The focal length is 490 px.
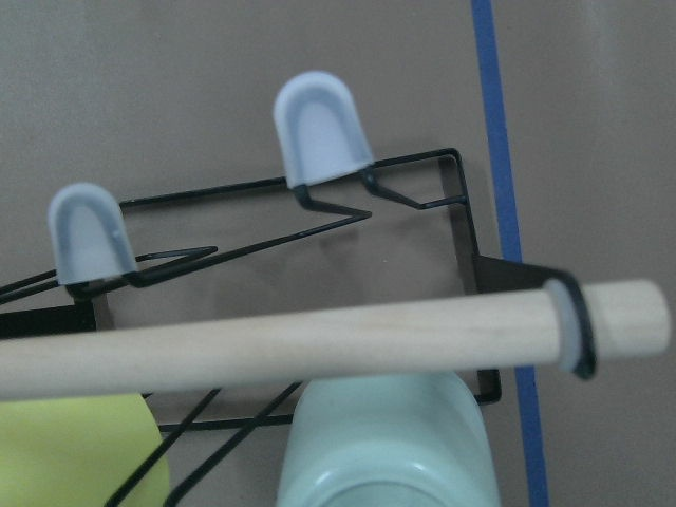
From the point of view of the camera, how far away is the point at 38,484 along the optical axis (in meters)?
0.15

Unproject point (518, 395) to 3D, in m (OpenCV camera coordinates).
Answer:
(0.096, 0.074, 0.260)

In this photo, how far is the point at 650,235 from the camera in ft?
0.81

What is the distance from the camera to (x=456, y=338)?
3.54 inches

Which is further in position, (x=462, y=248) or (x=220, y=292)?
(x=220, y=292)

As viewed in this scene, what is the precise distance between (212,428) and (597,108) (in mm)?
273

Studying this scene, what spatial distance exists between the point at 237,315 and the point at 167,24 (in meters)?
0.18

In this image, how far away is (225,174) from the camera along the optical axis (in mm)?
285

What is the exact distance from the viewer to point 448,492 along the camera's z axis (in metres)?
0.11

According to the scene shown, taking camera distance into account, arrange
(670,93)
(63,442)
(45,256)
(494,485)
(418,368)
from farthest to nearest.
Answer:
(45,256) > (670,93) > (63,442) > (494,485) > (418,368)

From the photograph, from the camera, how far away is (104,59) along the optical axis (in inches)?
11.66

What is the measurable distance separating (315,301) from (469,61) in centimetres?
15.5

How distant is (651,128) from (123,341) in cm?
26.4

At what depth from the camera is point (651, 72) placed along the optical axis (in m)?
0.25

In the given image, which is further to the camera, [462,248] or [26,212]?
[26,212]

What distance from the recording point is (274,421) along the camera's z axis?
277 mm

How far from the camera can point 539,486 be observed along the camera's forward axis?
259mm

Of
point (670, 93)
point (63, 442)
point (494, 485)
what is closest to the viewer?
point (494, 485)

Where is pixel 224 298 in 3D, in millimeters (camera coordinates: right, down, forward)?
(-66, 25, 285)

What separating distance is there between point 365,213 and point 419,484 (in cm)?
17.2

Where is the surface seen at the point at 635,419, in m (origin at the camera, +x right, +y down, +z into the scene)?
(0.153, 0.084, 0.251)

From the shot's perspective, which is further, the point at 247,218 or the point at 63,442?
the point at 247,218

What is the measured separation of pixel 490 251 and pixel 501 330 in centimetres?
18.0
